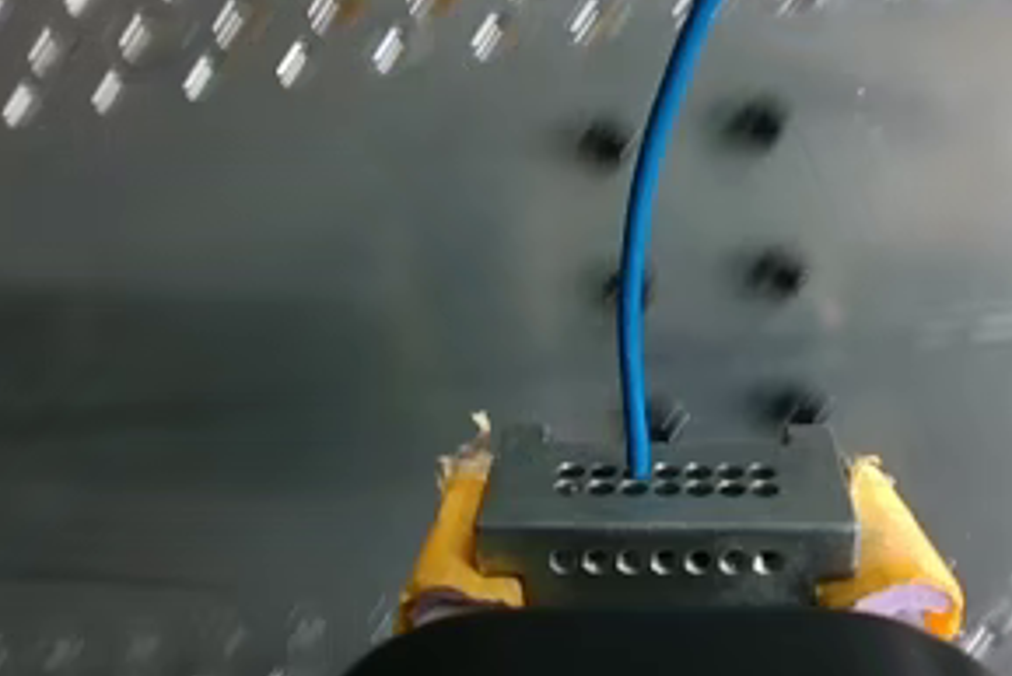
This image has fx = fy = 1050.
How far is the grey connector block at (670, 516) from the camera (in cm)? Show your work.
Physical size ≈ 4.1 cm
Endpoints: (481, 516), (852, 516)
Size in the image = 852 − 481 = 371 px
Distance = focal length × physical size ÷ size in the image = 1050 × 4.1 ÷ 371 = 11.6 cm
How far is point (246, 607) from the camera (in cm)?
23.8
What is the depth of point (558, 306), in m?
0.216
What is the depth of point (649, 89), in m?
0.205
